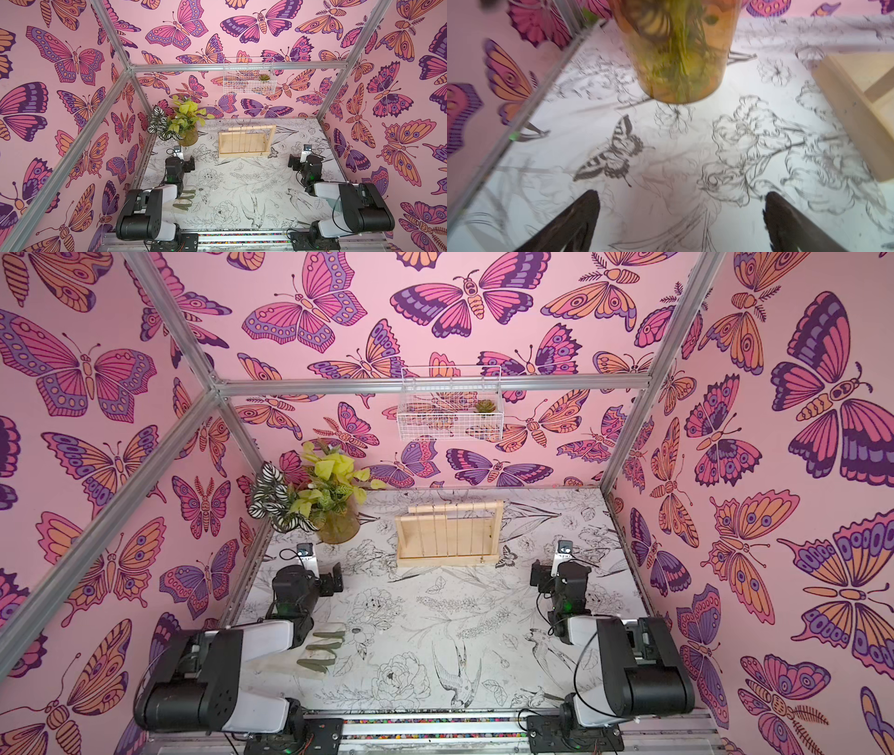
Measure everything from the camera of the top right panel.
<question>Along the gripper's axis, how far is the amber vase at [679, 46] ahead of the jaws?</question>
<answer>4.8in.</answer>
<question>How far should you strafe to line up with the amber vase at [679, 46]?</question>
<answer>0.1in to the left.</answer>
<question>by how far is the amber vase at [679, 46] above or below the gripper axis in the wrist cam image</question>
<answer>2.3in up.</answer>
